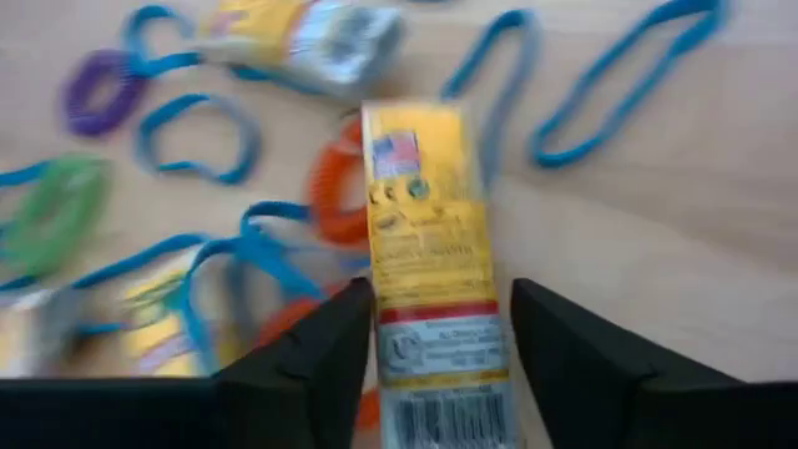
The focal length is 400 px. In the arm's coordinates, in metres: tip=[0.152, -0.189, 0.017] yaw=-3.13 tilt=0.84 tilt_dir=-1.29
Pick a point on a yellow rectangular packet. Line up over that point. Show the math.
Yellow rectangular packet: pixel (430, 268)
Spot straight below the gripper: (439, 294)
Offset right in the image ~ 0.001 m
Offset up in the image ~ 0.003 m
Image right, in the arm's axes = (cos(yaw), sin(yaw)) = (cos(-3.13), sin(-3.13)) = (-1.000, -0.012)
Image up, in the arm's axes = (-sin(yaw), cos(yaw)) = (0.012, -1.000)
Move = offset right * image right + offset up * image up = 0.001 * (-1.000, -0.012) + 0.003 * (0.012, -1.000) = (-0.001, -0.003) m
Target = tip + move = (0.152, -0.189) + (-0.001, -0.003) = (0.151, -0.192) m
Distance to move = sqrt((-0.001)**2 + (-0.003)**2) = 0.003 m
Lined up before moving (within 0.02 m)? 0.003 < 0.02, so yes
